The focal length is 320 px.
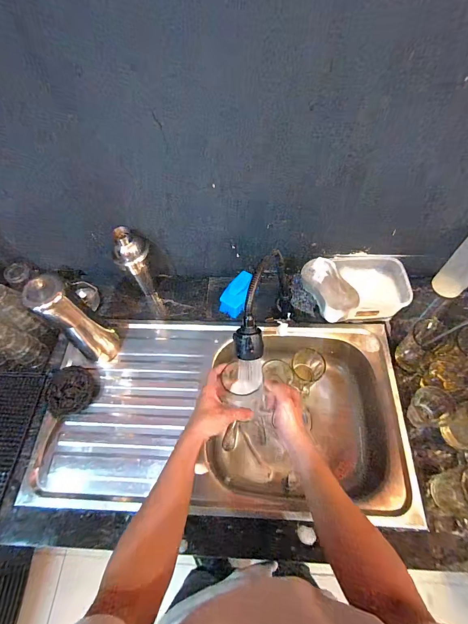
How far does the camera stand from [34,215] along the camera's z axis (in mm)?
738

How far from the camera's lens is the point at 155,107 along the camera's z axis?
63.7 cm

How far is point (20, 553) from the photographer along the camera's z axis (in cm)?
108.8

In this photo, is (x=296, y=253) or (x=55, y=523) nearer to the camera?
(x=55, y=523)

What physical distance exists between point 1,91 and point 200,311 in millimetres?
568

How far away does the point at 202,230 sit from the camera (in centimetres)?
75.8

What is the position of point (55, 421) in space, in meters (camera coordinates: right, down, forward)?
(-0.371, 0.227, 0.660)

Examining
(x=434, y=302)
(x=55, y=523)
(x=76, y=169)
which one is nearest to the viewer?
(x=55, y=523)

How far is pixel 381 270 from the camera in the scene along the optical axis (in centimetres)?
77.2

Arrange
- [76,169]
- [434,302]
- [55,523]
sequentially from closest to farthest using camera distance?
1. [55,523]
2. [76,169]
3. [434,302]

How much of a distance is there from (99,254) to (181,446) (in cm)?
54.1

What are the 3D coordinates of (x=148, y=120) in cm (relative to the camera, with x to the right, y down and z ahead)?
(-17.5, -39.4, 65.2)

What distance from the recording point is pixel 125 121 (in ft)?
2.131

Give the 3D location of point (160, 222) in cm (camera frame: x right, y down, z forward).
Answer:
(-17.7, -21.4, 76.1)

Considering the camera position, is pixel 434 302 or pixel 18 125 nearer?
pixel 18 125

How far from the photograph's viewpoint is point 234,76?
1.987 feet

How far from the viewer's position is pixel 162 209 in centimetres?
74.4

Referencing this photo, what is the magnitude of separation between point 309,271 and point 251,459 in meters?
0.445

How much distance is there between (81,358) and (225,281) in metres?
0.389

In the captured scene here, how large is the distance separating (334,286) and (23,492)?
0.732 metres

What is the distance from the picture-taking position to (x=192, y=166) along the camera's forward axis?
0.693m

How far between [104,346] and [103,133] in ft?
1.492
